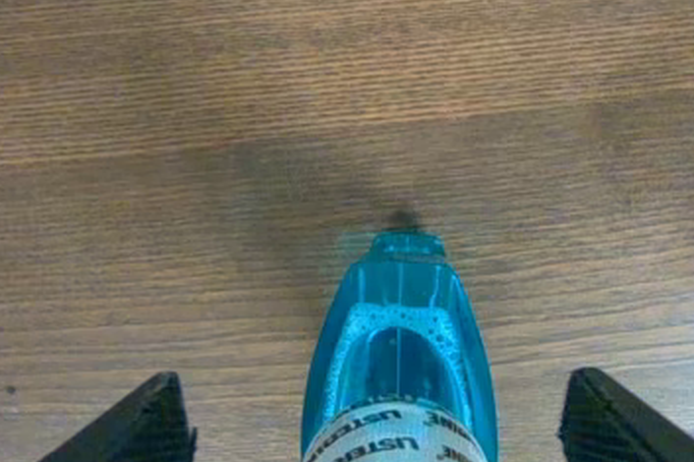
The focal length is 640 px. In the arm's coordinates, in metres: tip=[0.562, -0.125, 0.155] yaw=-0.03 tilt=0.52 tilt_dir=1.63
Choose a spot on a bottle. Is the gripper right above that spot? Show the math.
Bottle: pixel (398, 394)
Spot straight below the gripper: (376, 404)
Gap right in the picture ≈ 0.003 m
Gap up in the picture ≈ -0.002 m
Picture right, in the arm's axes = (cos(yaw), sin(yaw)) = (cos(-0.03), sin(-0.03)) = (1.000, -0.030)
Picture up, in the arm's axes = (-sin(yaw), cos(yaw)) = (0.030, 1.000)
Move = gap right × picture right + gap up × picture up = 0.003 × (1.000, -0.030) + (-0.002) × (0.030, 1.000) = (0.003, -0.002) m
Goal = tip + move = (0.562, -0.125) + (0.003, -0.002) = (0.565, -0.127) m
Length of the move = √(0.003² + (-0.002)²) = 0.004 m
Lined up (within 0.02 m)? 0.004 < 0.02, so yes
